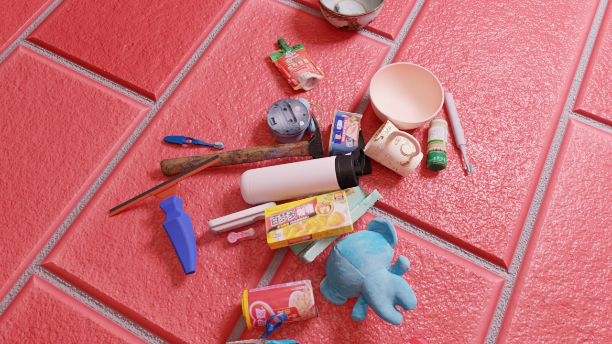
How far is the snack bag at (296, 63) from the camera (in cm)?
99.3
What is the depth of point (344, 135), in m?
0.86
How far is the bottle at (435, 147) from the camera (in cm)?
90.0
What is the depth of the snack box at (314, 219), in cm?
78.3
